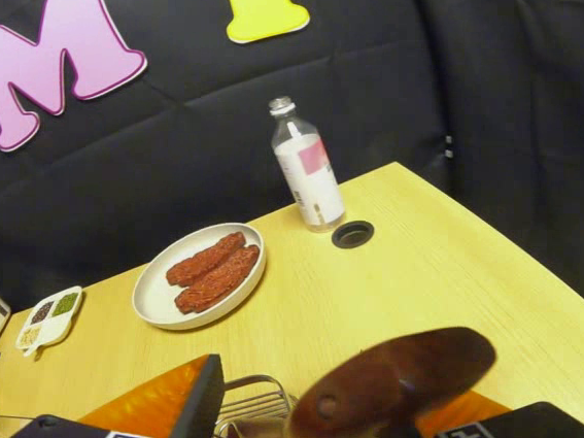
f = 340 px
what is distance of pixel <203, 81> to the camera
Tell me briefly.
The depth is 21.4 in.
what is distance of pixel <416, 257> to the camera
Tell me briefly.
The depth is 12.9 in.
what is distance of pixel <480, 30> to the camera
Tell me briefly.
The depth is 18.8 in.
